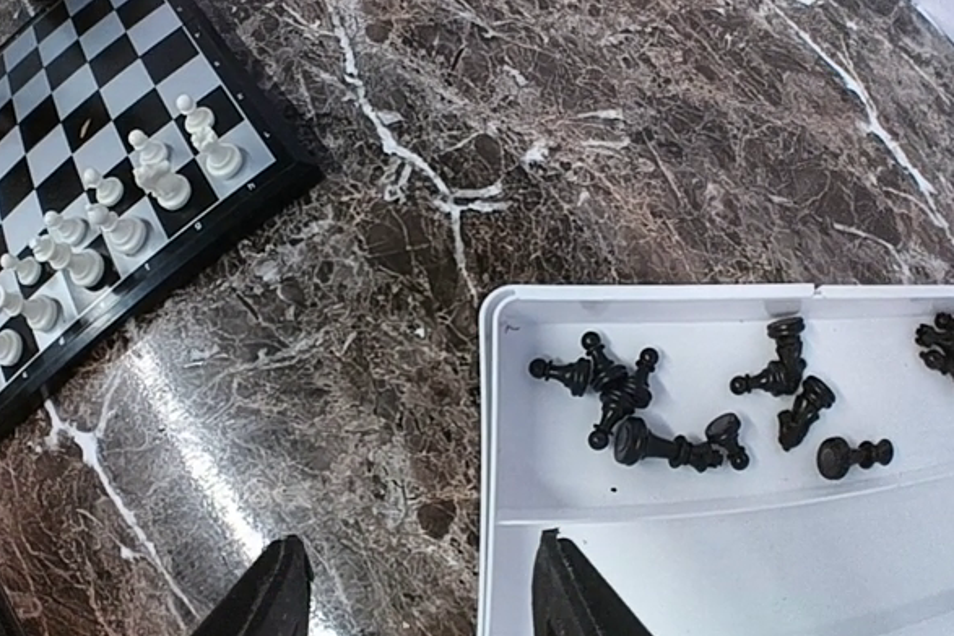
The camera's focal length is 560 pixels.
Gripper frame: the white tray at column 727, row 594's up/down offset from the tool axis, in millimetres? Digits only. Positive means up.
-110
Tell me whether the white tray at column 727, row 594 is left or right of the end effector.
right
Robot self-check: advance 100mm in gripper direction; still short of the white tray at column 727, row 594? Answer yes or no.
no
